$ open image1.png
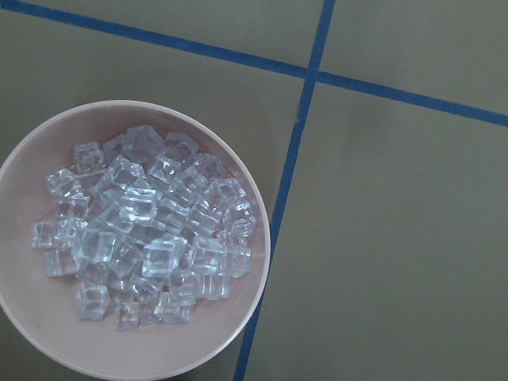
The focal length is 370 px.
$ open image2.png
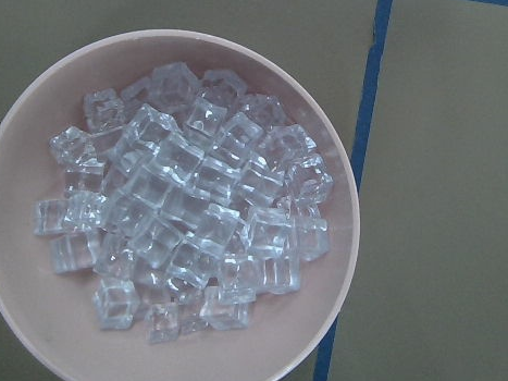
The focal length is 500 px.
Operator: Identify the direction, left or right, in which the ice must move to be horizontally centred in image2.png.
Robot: right
